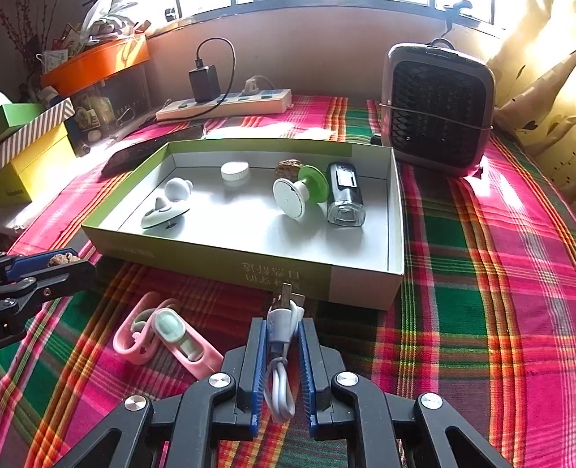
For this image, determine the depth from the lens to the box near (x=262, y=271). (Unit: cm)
15.4 cm
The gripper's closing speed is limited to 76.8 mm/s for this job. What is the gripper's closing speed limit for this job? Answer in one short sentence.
The closing speed limit is 76.8 mm/s.
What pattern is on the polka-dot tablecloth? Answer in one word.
Plaid, not polka-dot.
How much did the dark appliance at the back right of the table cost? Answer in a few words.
Can't tell from the photo.
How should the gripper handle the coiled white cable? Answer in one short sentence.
Hold the bundle gently and keep it clear of other items so it doesn't snag.
